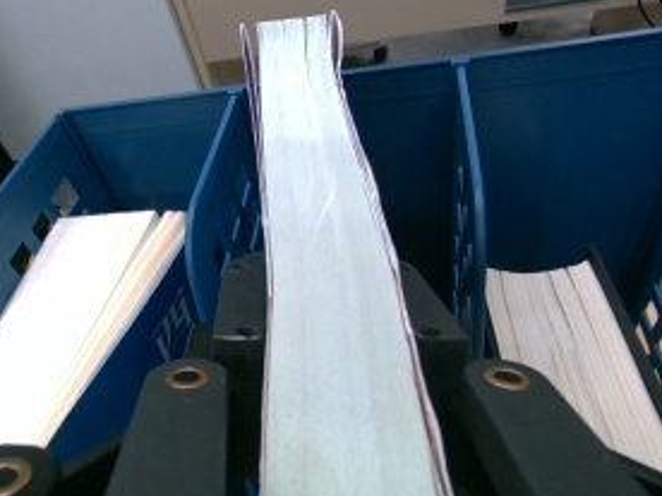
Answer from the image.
Depth of the spot at x=161, y=49 from the viewer? Reply in plain English.

1.386 m from the camera.

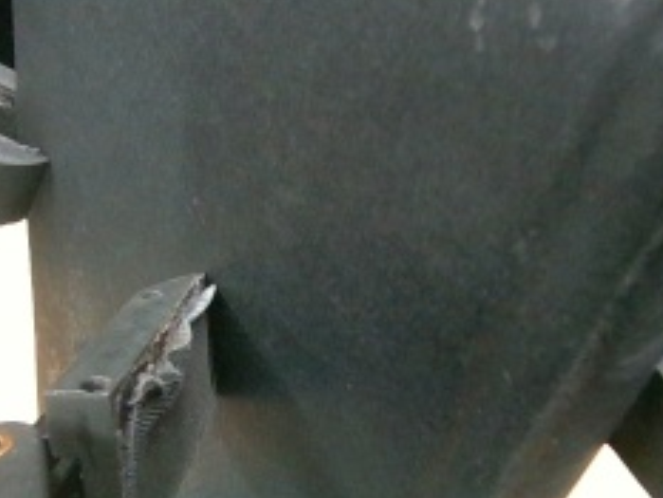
Depth of the spot at x=635, y=451 from the viewer? Reply in plain English.

0.076 m from the camera.

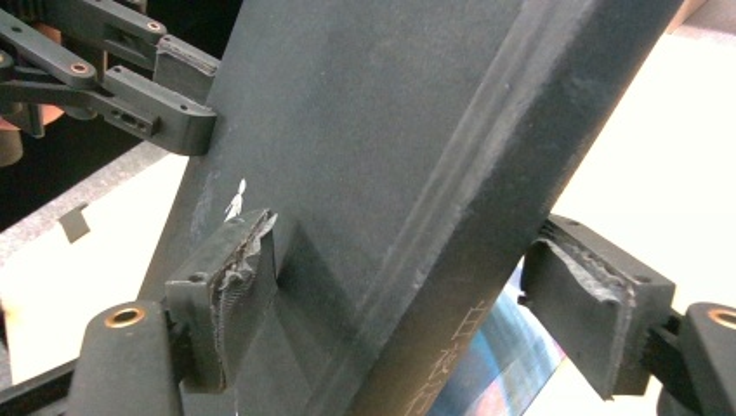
Depth of the spot at x=651, y=118 from the viewer? Reply in plain English.

0.298 m from the camera.

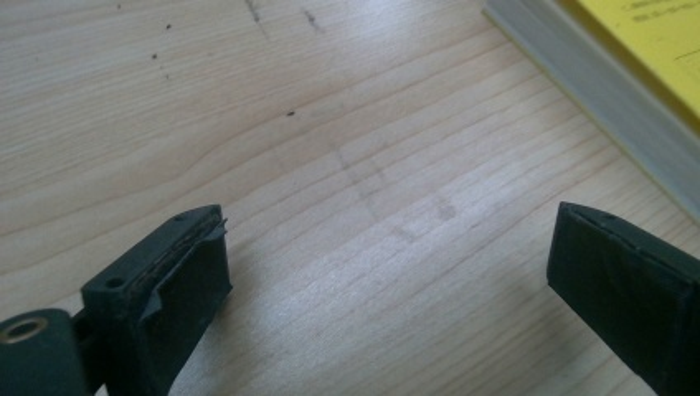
Depth of the spot at x=342, y=357 from the viewer? Reply in plain English.

0.095 m from the camera.

